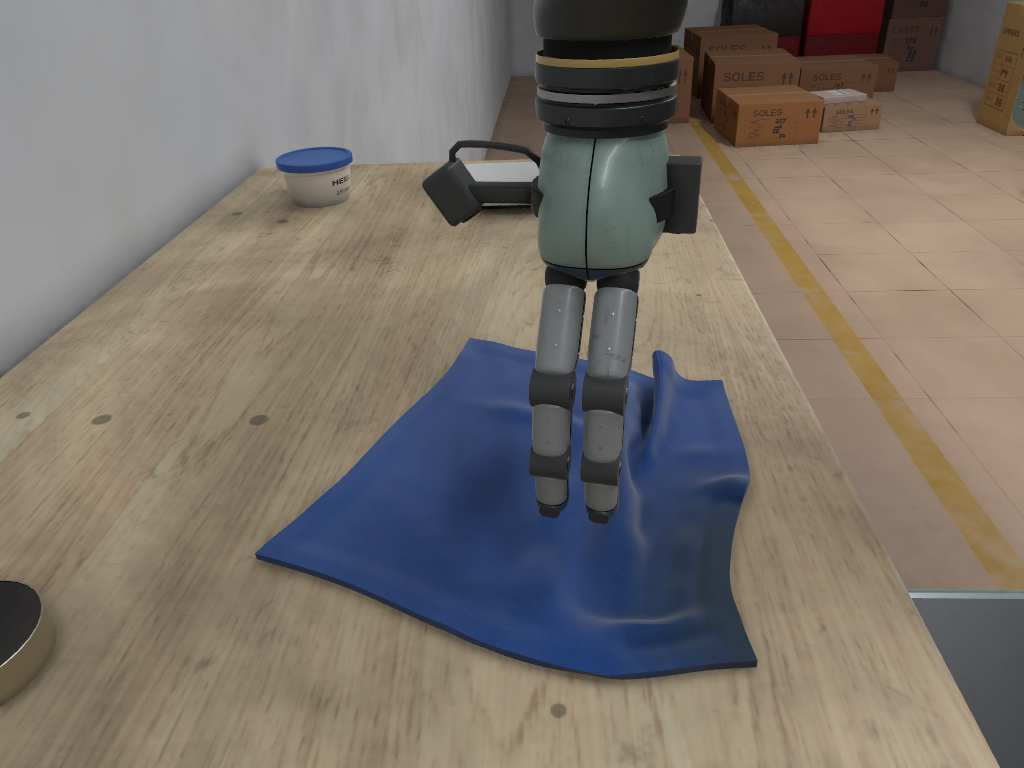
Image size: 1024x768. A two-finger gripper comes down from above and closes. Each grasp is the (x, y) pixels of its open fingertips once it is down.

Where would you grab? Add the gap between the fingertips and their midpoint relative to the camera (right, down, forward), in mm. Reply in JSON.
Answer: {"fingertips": [[632, 403], [686, 415]], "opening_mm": 37, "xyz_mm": [97, 17, 497]}

